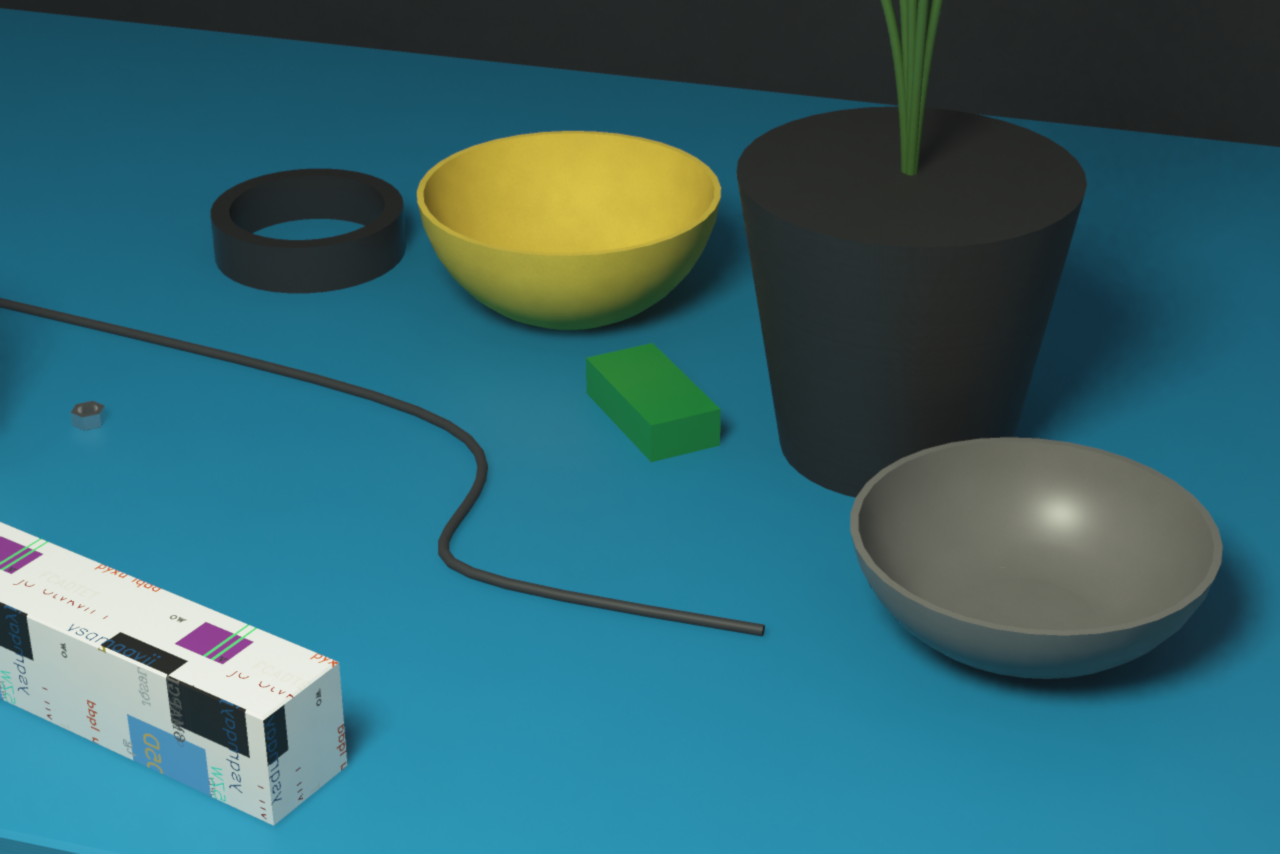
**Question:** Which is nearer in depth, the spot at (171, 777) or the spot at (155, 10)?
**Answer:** the spot at (171, 777)

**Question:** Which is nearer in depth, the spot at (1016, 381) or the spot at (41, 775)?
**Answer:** the spot at (41, 775)

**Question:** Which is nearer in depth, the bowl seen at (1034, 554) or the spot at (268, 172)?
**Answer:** the bowl seen at (1034, 554)

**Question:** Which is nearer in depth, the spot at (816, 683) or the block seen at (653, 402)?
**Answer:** the spot at (816, 683)

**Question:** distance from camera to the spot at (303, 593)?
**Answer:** 89.5 cm

